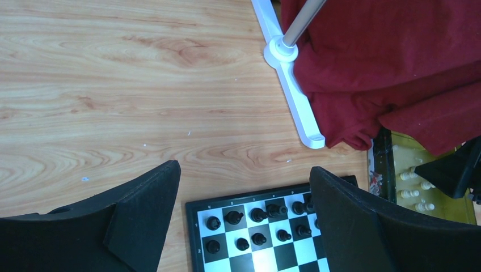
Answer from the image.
The left-right offset of the board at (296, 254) with respect to the end effector is 0.07 metres right.
